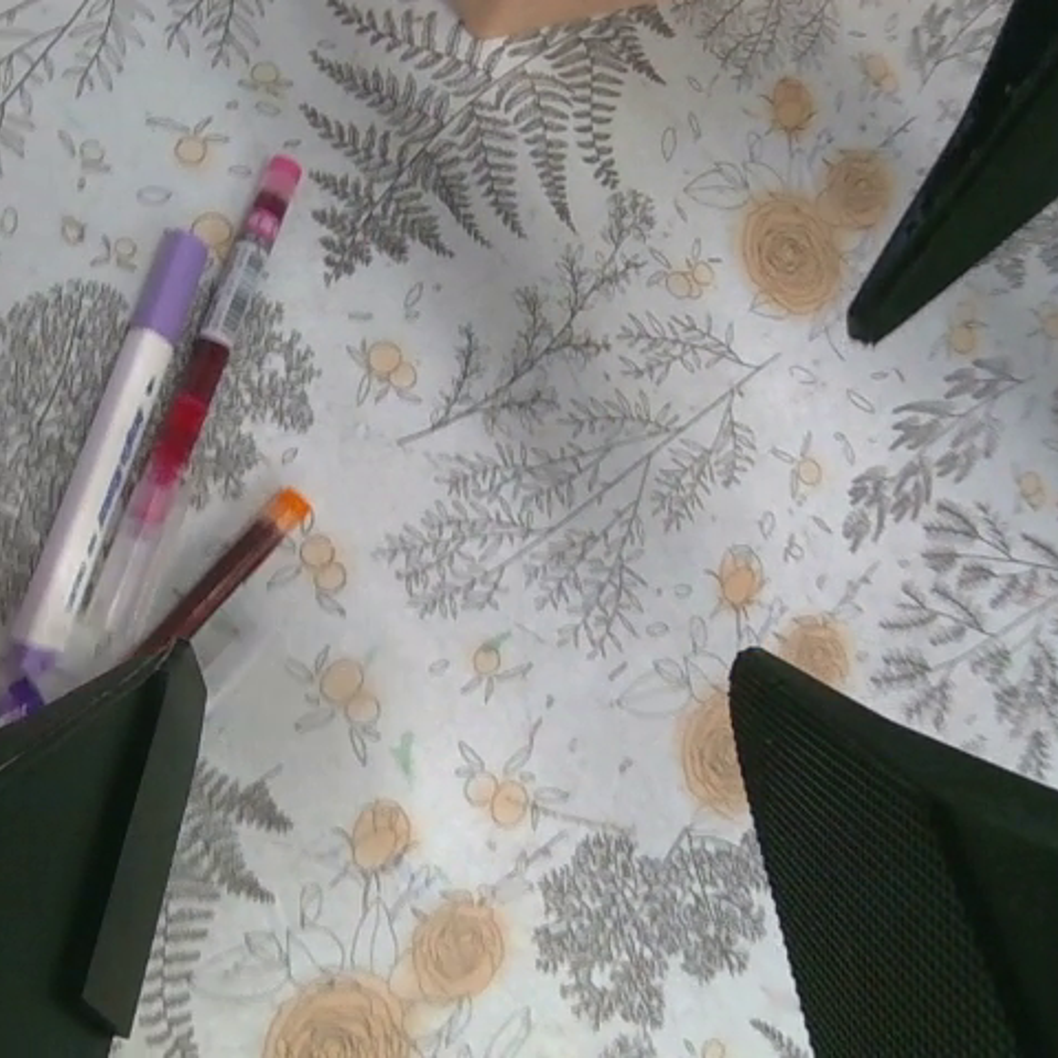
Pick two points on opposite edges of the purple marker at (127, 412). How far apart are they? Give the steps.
Actual span ≈ 12.4 cm
Opposite edges: (27, 674), (196, 236)
Span in pixels = √((196 − 27)² + (674 − 236)²) = 469 px
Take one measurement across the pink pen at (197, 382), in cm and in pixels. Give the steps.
Actual span ≈ 13.8 cm
Opposite edges: (114, 635), (270, 162)
Span in pixels = √((270 − 114)² + (635 − 162)²) = 498 px
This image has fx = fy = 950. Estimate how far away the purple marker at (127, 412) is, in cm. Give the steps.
Distance from the camera = focal length × actual span / span in pixels = 950 × 12.4 / 469 = 25.1 cm
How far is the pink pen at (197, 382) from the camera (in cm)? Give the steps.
Distance from the camera = focal length × actual span / span in pixels = 950 × 13.8 / 498 = 26.3 cm
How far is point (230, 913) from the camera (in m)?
0.249
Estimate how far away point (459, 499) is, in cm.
28.2
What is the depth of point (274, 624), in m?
0.261
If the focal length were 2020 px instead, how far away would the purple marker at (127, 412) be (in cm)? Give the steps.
Distance from the camera = focal length × actual span / span in pixels = 2020 × 12.4 / 469 = 53.4 cm
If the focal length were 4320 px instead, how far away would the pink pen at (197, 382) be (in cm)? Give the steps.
Distance from the camera = focal length × actual span / span in pixels = 4320 × 13.8 / 498 = 119.7 cm
